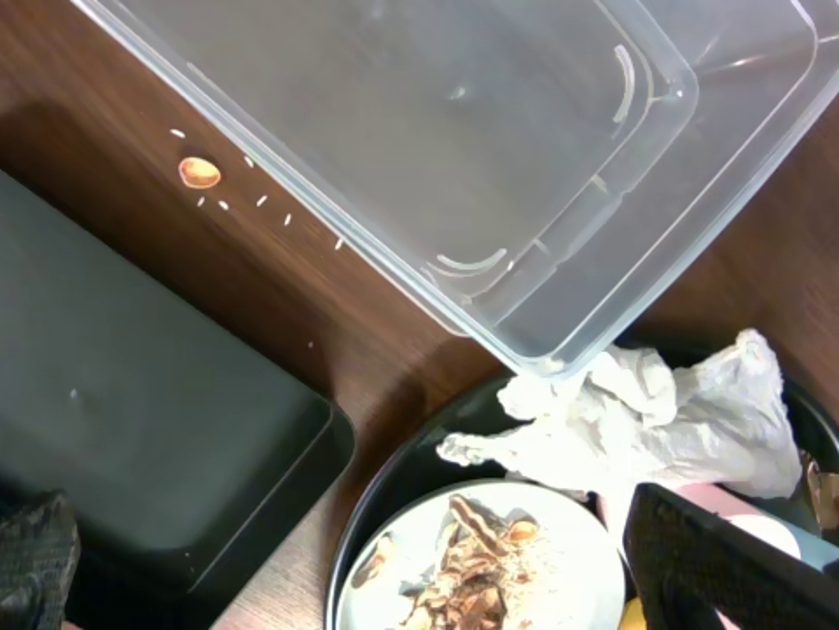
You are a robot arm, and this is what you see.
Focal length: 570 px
If we cropped this photo down to only its right half, would the white tissue still be in it?
A: no
B: yes
B: yes
For 'the gripper does not have the white tissue on its ___ side' to be inaccurate in the camera view, which word goes in the blank, right or left?
A: right
B: left
A: right
